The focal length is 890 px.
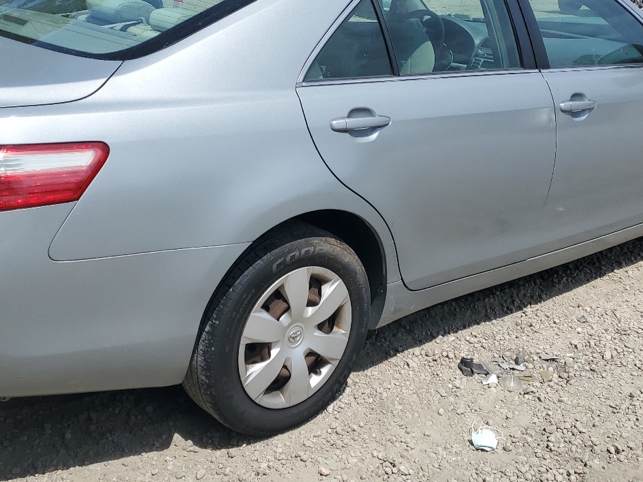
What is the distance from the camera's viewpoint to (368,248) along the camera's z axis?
3.24m

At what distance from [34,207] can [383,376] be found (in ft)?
5.81

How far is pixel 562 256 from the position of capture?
13.3ft

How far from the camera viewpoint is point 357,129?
2.99 m

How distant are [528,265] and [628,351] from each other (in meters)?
0.59

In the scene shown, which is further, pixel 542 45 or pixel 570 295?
pixel 570 295

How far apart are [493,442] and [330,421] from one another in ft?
1.92

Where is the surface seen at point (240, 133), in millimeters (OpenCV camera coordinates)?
(-248, -328, 2674)

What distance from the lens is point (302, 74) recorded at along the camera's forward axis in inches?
114

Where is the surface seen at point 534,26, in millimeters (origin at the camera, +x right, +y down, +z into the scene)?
(893, -901, 3737)

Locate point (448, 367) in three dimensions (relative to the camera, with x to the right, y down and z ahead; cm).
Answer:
(52, 52, 374)

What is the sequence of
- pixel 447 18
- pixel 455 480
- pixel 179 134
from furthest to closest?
pixel 447 18
pixel 455 480
pixel 179 134

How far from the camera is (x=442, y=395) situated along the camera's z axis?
11.6ft

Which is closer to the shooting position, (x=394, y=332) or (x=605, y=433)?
(x=605, y=433)

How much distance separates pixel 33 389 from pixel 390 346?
175 centimetres

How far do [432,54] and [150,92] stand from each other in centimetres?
131

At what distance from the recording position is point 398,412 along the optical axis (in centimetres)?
340

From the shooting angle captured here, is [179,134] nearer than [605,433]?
Yes

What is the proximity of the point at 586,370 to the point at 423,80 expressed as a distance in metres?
1.44

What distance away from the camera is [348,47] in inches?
121

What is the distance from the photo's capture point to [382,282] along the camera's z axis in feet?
10.8

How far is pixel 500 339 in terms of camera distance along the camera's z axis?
4.01 meters

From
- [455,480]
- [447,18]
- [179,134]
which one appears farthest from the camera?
[447,18]
